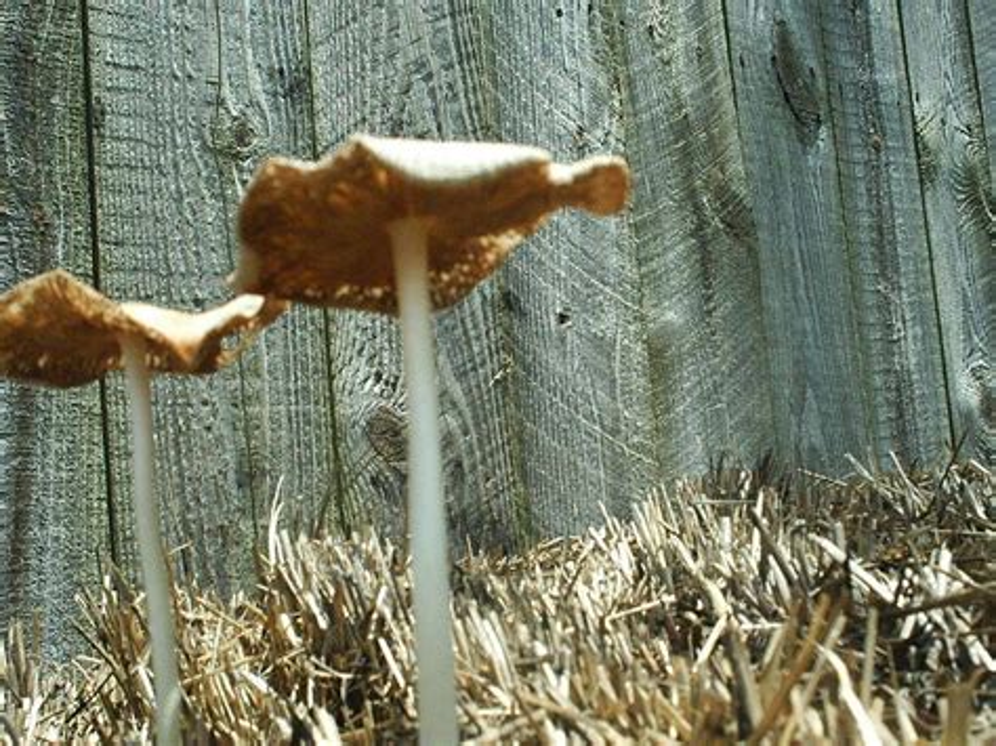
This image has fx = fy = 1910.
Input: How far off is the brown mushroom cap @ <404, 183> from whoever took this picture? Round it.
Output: ~35 cm
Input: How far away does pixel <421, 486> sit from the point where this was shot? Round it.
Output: ~37 cm
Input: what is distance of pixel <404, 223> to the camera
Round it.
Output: ~37 cm
